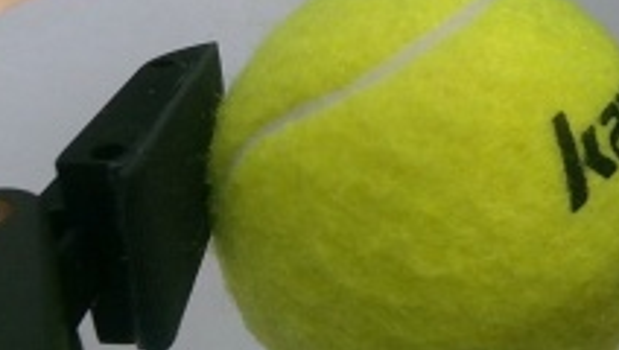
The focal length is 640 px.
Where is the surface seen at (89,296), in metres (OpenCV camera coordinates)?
(-0.026, 0.015, 0.081)

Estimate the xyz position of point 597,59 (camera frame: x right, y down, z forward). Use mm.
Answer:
(30, -12, 63)

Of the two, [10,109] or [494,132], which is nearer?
[494,132]

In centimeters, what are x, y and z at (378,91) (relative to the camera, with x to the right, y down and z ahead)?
(0.7, -0.8, 6.1)

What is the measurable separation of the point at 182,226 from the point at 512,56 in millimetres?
50

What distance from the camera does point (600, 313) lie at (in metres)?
0.063

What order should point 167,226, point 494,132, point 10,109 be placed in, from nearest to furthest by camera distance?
point 494,132
point 167,226
point 10,109

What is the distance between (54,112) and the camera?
27.8cm

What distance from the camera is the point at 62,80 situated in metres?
0.288

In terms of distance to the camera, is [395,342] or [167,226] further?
[167,226]

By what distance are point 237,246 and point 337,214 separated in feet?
0.054

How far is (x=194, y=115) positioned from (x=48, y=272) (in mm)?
32

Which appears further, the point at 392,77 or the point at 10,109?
the point at 10,109

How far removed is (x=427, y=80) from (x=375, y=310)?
0.076 ft

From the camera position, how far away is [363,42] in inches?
2.53

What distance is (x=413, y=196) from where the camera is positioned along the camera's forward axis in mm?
59

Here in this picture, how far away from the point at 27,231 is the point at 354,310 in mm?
37

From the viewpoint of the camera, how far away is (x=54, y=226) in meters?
0.080

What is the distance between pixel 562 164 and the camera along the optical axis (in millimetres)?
58

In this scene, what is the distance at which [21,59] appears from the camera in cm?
29.3

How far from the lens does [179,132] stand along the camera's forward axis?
3.45 inches

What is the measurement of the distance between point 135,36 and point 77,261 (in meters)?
0.245

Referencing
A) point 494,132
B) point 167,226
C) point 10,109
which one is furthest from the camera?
point 10,109
